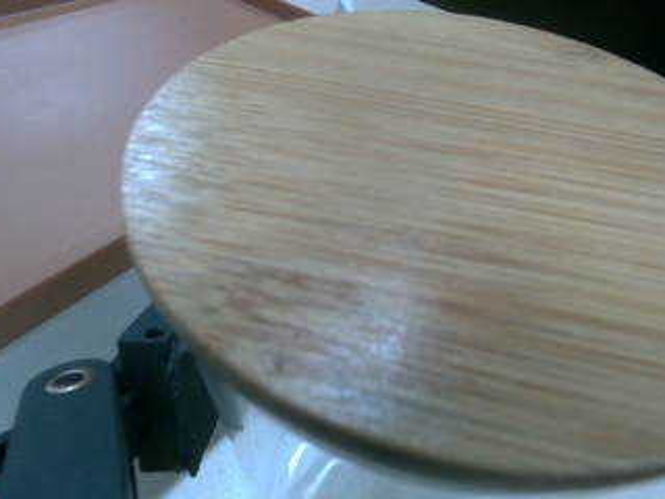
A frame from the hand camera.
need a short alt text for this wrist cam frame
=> Close-up of a round wood-grain lid on a clear container, with a brown tray behind it and a dark gripper part at lower left.
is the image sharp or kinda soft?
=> It's fairly soft and a bit grainy, with fine detail smeared.
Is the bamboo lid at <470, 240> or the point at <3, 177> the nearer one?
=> bamboo lid
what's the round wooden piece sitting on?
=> It's on top of a clear container.
